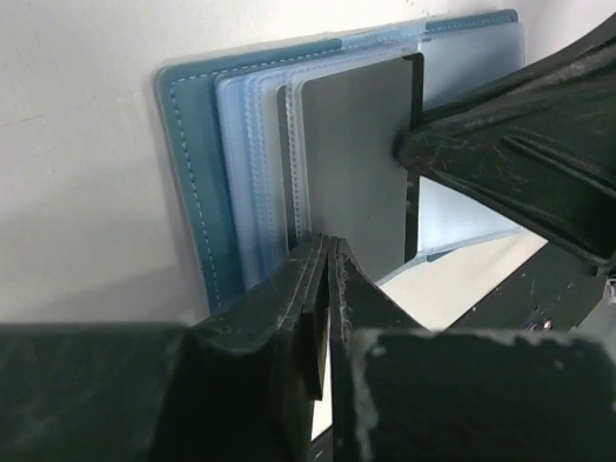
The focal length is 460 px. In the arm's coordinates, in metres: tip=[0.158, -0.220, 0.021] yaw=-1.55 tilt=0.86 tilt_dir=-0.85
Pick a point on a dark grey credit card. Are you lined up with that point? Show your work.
Dark grey credit card: pixel (354, 158)
Where the gripper would land if it went straight down: (299, 225)
Gap right in the picture ≈ 0.017 m
Gap up in the picture ≈ 0.024 m
Picture right, in the arm's axes = (cos(yaw), sin(yaw)) = (cos(-1.55), sin(-1.55)) = (0.021, -1.000)
Picture up, in the arm's axes = (-sin(yaw), cos(yaw)) = (1.000, 0.021)
Move = gap right * picture right + gap up * picture up = 0.017 * (0.021, -1.000) + 0.024 * (1.000, 0.021) = (0.024, -0.016) m
Target = tip + move = (0.158, -0.220) + (0.024, -0.016) = (0.182, -0.236) m
Distance to move = sqrt(0.024^2 + (-0.016)^2) = 0.029 m
Lined up (within 0.02 m)? 0.029 >= 0.02, so no
